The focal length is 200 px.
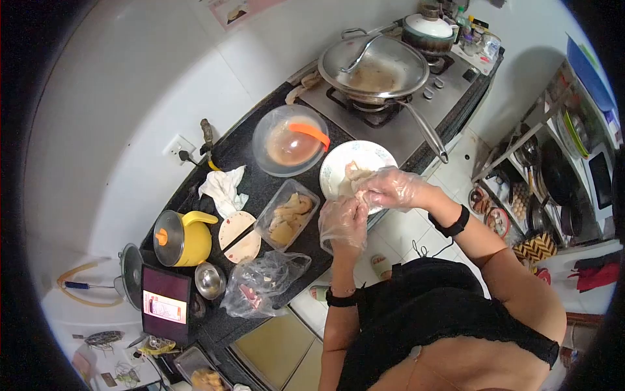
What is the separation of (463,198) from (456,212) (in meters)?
1.189

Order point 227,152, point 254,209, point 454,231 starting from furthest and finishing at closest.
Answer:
point 227,152, point 254,209, point 454,231

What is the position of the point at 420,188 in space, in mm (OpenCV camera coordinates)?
(167, -9, 320)

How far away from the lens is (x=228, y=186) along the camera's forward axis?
596mm

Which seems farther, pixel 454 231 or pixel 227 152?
pixel 227 152

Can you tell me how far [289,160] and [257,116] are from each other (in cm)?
20.9

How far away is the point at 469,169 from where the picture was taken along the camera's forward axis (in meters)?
1.256

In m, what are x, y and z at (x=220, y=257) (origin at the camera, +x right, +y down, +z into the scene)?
(-0.330, 0.203, 0.550)

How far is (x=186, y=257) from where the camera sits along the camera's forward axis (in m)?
0.451

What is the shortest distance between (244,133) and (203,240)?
38.0 centimetres

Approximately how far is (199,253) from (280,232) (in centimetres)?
28.5

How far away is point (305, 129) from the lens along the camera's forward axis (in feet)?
1.750

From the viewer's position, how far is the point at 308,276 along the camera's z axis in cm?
49.2

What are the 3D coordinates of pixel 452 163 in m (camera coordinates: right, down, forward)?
(0.993, -0.239, 1.314)

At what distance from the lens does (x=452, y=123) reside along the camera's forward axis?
1.812 feet

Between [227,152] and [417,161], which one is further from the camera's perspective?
[227,152]

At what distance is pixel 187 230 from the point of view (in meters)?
0.458

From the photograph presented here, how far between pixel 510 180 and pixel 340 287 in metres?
1.272

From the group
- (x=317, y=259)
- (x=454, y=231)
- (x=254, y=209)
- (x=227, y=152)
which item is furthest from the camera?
(x=227, y=152)

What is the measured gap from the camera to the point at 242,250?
540mm

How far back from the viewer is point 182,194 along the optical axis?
0.600 m

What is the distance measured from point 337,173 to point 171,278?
0.605 m

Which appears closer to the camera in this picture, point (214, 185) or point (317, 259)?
point (317, 259)
